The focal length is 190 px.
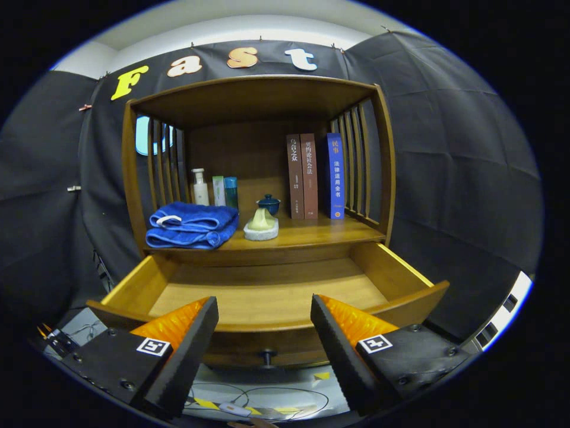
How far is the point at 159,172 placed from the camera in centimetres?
43.3

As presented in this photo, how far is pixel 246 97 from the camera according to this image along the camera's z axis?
38.1 centimetres

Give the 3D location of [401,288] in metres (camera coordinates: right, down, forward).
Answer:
(0.214, 0.147, 0.277)

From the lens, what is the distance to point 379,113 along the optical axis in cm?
33.5

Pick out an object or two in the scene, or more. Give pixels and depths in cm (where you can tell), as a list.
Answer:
- dark blue lidded cup [268,204]
- wooden drawer [391,270]: 31.7 cm
- scrub brush [261,226]: 39.5 cm
- folded blue towel [191,224]: 36.3 cm
- countertop [314,233]: 42.5 cm
- white pump bottle [200,186]: 54.4 cm

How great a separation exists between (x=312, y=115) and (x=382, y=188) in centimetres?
37.8

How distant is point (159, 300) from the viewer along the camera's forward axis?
0.317 m

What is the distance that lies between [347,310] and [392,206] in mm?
329

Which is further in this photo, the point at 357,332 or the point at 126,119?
the point at 126,119

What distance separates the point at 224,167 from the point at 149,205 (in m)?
0.586

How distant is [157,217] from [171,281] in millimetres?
191

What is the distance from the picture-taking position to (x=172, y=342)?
0.064m

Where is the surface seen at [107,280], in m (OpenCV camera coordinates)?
(-1.304, 0.563, 0.898)

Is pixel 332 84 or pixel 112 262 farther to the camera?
pixel 112 262

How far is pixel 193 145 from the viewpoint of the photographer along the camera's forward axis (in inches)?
24.37

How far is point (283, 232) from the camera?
443 mm

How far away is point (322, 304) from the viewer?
0.119 m

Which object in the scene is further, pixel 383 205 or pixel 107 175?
pixel 107 175
